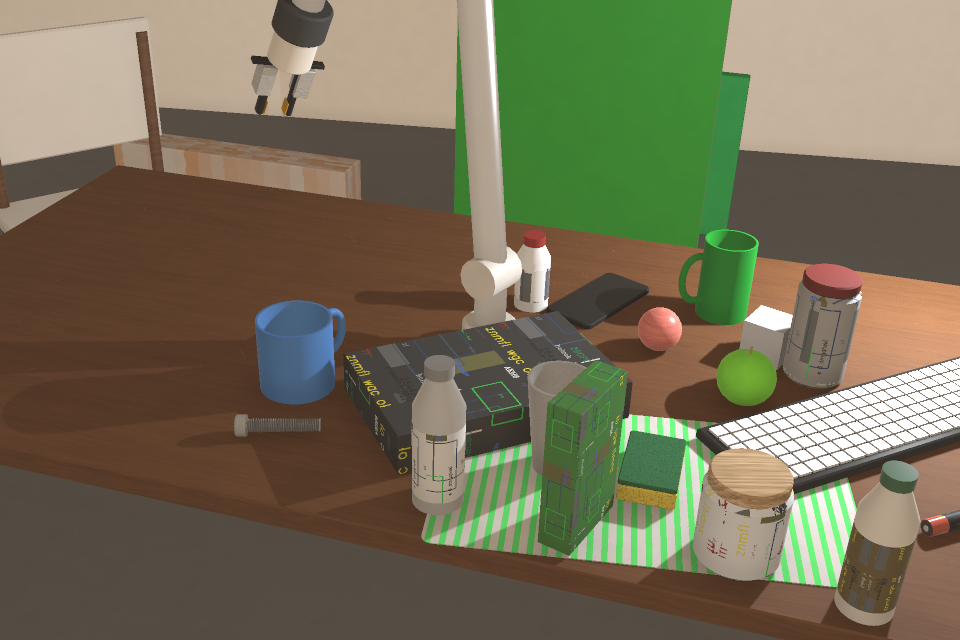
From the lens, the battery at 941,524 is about 4 ft away.
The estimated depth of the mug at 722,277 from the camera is 5 ft.
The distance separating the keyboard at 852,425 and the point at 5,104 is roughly 7 ft.
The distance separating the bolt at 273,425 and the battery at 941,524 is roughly 2 ft.
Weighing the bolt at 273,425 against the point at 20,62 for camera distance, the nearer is the bolt at 273,425.
